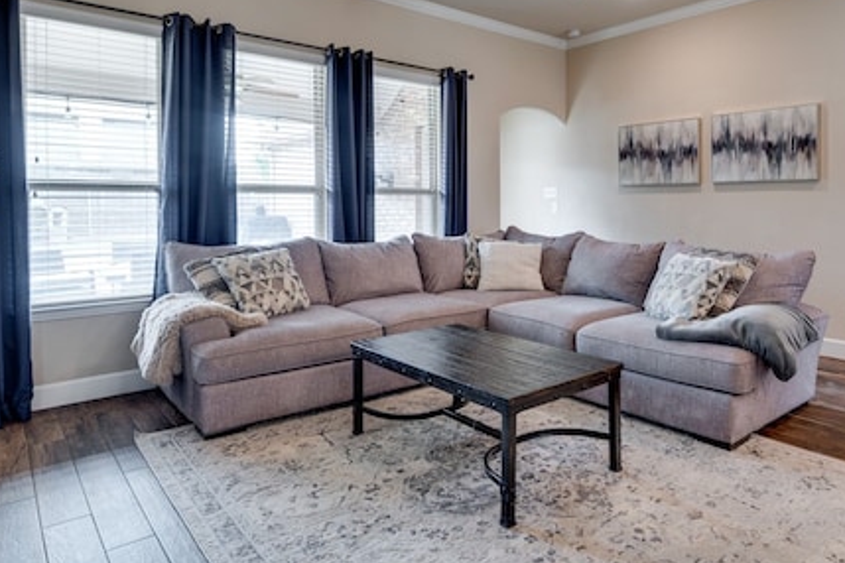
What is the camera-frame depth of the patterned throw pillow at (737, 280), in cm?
341.4
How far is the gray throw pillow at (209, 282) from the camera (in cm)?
349.4
